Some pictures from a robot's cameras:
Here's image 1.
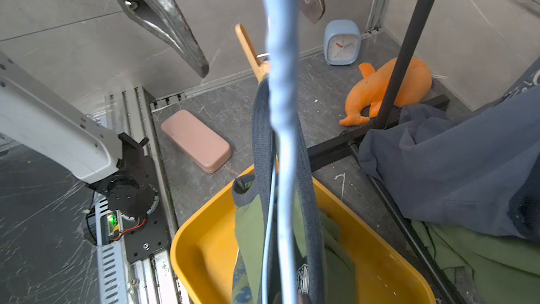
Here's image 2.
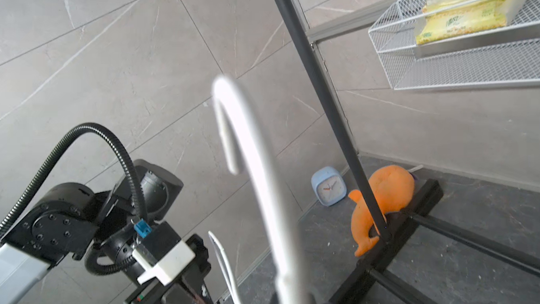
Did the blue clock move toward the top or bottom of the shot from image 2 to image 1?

top

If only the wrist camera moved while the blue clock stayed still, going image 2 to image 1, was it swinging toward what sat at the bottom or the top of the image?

the bottom

